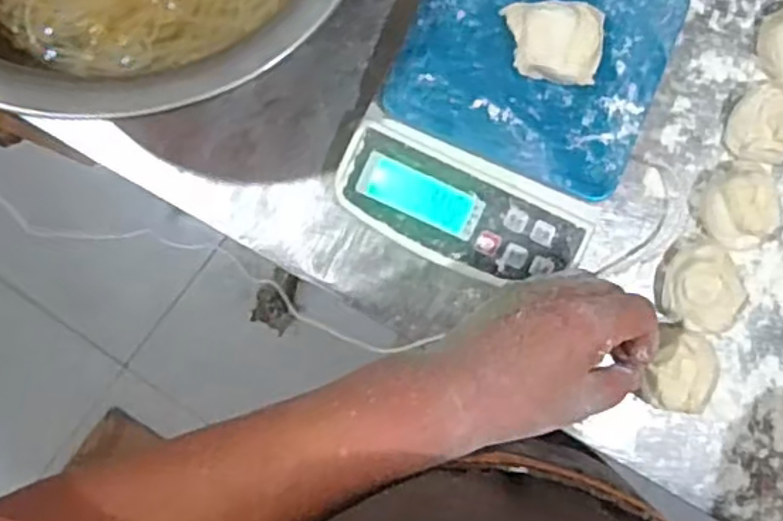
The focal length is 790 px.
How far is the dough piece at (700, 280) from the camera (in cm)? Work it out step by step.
Opposite edges: (702, 238), (702, 333)
True size ≈ 6.2 cm
Apparent size = 333 − 238 = 95 px
Distance from the camera = focal length × true size ÷ apparent size = 790 × 6.2 ÷ 95 = 51.6 cm
